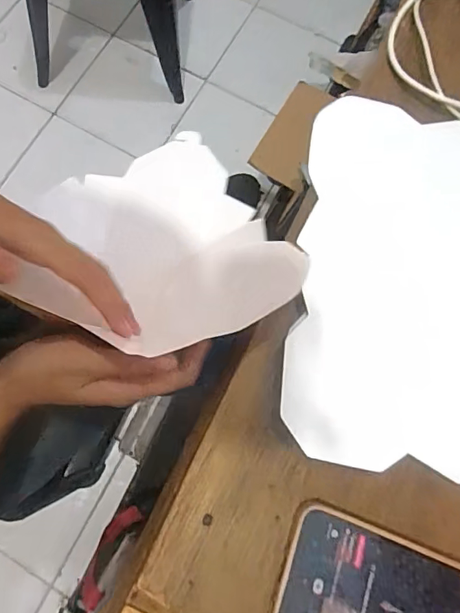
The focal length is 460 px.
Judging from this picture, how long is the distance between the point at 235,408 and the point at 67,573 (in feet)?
2.819

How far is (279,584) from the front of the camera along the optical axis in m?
0.298

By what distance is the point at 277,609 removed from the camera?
0.968 ft

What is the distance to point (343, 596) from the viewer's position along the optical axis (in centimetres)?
29.9

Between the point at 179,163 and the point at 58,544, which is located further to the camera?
the point at 58,544

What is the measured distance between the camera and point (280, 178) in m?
0.793

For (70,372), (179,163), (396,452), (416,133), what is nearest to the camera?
(70,372)

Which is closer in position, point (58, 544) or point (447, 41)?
point (447, 41)

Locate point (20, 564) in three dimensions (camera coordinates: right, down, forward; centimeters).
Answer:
(-42.3, 49.6, 95.5)

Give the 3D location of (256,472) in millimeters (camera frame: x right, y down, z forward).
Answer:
(12, 98, 310)

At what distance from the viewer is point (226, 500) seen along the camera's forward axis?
306 millimetres

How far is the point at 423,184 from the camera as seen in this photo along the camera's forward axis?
363 millimetres

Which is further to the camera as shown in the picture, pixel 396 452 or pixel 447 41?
pixel 447 41

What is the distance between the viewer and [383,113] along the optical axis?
35.1 centimetres

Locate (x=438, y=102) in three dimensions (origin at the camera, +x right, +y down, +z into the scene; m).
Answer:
(0.155, -0.158, 0.354)

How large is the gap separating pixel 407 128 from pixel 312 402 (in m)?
0.217

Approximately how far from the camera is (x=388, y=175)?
361 mm

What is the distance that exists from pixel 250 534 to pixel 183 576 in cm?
4.5

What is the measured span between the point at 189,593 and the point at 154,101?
1.109 metres

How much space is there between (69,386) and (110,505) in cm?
81.9

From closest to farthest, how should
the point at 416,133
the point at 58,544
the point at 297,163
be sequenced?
the point at 416,133 → the point at 297,163 → the point at 58,544

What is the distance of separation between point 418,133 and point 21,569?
1.037 meters

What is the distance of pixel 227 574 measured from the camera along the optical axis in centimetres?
29.8
